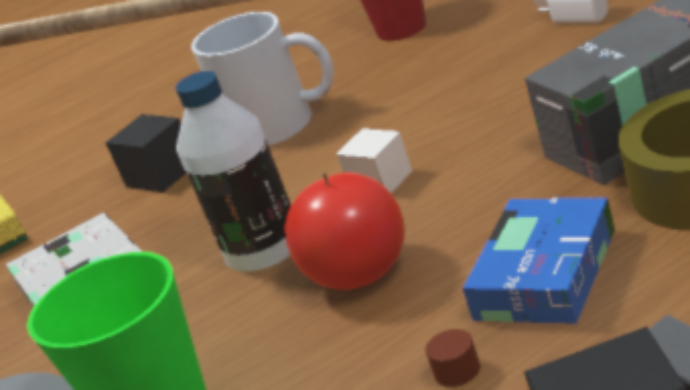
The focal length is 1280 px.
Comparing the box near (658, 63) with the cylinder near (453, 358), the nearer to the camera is the cylinder.
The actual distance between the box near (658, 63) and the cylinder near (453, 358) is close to 11.2 in.
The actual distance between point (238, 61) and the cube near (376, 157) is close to 7.0 in.
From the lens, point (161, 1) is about 16.9 in away.
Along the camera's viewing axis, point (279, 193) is 37.5 in out.
